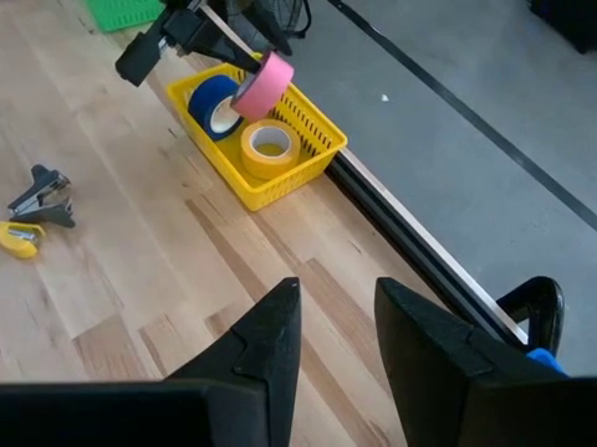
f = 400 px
The blue tape roll at (218, 104) sits thirteen inches from the gripper's fingertips.
The camera sees the yellow tape roll at (268, 144) at a depth of sixteen inches.
For alignment with the yellow tape roll at (268, 144), the direction of travel is left.
